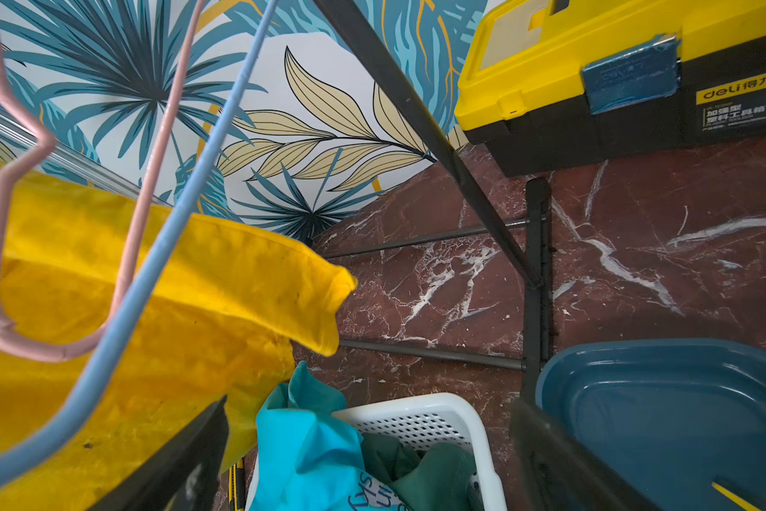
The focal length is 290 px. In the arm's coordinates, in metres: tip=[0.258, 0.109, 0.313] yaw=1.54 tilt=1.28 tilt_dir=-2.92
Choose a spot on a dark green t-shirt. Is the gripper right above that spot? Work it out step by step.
Dark green t-shirt: at (431, 460)
Where the gripper would land: (579, 487)
Error right in the picture ≈ -0.111 m
Error up in the picture ≈ 0.021 m
Picture right, in the arm's axes = (cos(yaw), sin(yaw)) = (cos(1.54), sin(1.54)) = (0.031, 1.000)
Picture up, in the arm's axes = (-sin(yaw), cos(yaw)) = (-1.000, 0.031)
Move = error right × picture right + error up × picture up = -0.111 × (0.031, 1.000) + 0.021 × (-1.000, 0.031) = (-0.024, -0.110) m
New position = tip + move = (0.258, 0.109) + (-0.024, -0.110) = (0.234, -0.001) m
Length of the move = √((-0.024)² + (-0.110)²) = 0.113 m
Lined up (within 0.02 m)? 0.113 ≥ 0.02, so no
